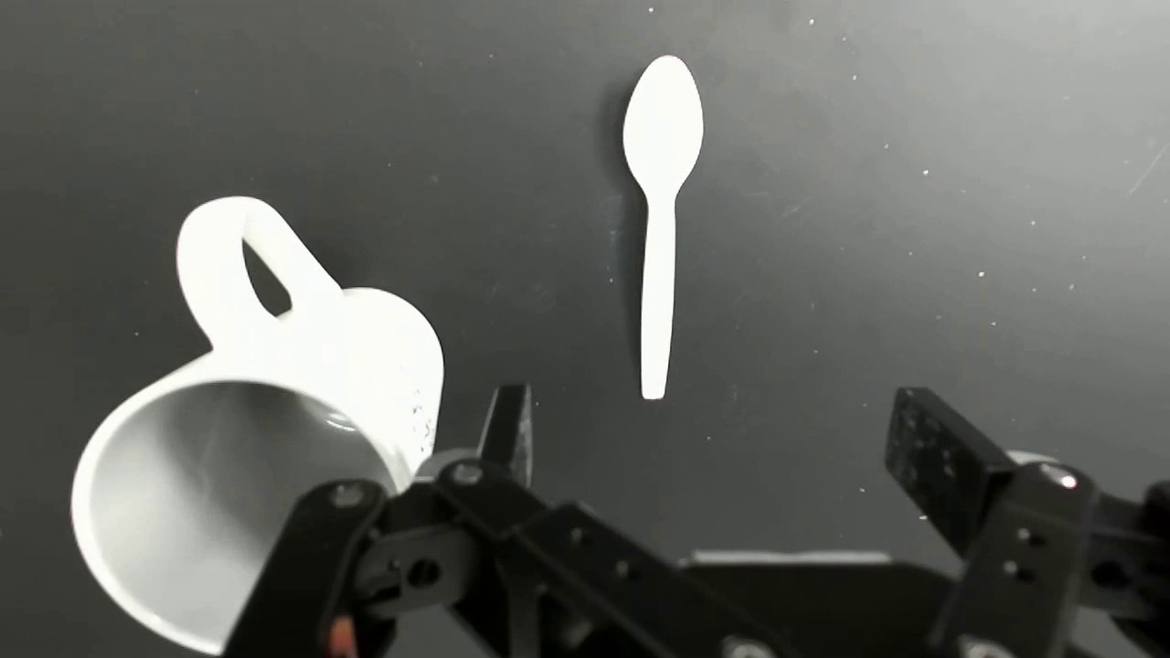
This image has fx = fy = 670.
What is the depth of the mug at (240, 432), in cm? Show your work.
Physical size ≈ 12.0 cm
Edge pixels: (120, 605), (341, 289)
Apparent size = √((341 − 120)² + (605 − 289)²) = 386 px
Distance from the camera = focal length × physical size / apparent size = 670 × 12.0 / 386 = 20.8 cm
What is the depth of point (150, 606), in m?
0.178
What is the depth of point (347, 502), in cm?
10.6
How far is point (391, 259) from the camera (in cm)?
28.3
